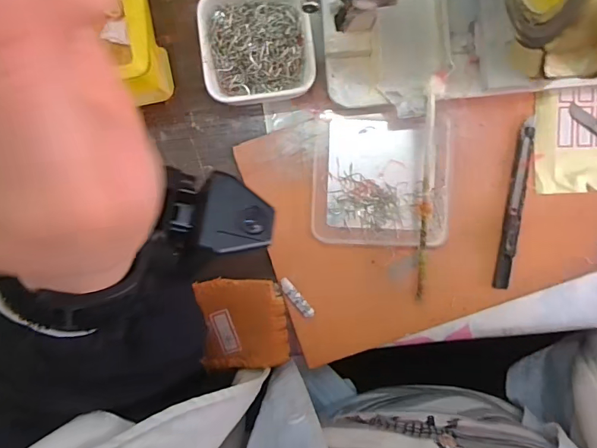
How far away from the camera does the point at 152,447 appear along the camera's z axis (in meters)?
0.23

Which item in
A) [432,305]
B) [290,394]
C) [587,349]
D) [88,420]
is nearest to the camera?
[88,420]

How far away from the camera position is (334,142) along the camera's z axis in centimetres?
35.4

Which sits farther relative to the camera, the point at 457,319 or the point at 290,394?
the point at 457,319

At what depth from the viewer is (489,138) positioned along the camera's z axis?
13.78 inches

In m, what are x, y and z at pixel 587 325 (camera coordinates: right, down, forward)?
(0.228, 0.080, 0.353)

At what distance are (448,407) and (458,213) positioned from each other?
0.15 meters

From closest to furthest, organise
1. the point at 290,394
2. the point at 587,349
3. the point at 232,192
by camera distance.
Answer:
the point at 232,192 → the point at 290,394 → the point at 587,349

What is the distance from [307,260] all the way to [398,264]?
73 millimetres

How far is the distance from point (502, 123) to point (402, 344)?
19.0cm

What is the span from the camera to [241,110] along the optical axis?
0.36 meters

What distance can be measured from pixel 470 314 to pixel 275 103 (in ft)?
0.75

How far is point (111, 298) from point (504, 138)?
310 mm

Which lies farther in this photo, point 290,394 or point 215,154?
point 215,154

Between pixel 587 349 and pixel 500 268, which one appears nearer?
pixel 500 268

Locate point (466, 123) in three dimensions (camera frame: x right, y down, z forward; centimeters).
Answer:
(13.2, -7.8, 35.0)

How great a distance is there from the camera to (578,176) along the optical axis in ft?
1.15

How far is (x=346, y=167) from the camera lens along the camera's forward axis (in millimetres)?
354

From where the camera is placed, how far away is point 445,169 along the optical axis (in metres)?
0.35

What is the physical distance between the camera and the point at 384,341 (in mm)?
357

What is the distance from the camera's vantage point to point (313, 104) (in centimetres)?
35.7

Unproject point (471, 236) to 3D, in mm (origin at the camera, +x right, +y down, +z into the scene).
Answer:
(137, 10, 353)

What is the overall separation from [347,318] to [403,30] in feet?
0.73
